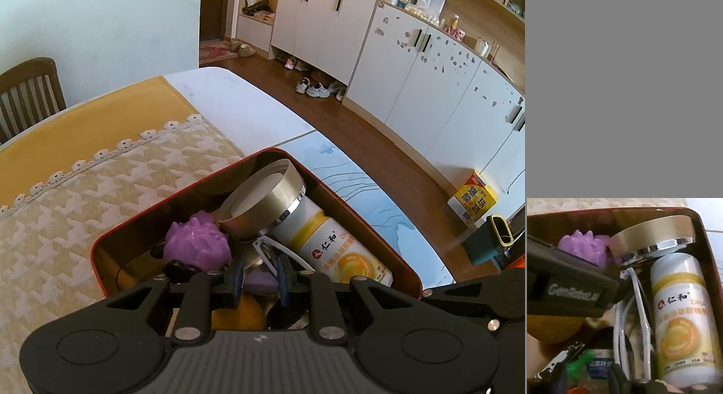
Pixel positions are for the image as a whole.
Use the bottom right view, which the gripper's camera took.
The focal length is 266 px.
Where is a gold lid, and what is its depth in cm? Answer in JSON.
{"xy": [653, 237], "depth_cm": 18.4}
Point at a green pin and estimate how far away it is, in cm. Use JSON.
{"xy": [577, 367], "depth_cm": 18.8}
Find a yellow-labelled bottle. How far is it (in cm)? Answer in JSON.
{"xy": [686, 317], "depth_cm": 16.2}
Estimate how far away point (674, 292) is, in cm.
17.7
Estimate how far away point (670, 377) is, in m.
0.15
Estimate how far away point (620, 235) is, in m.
0.20
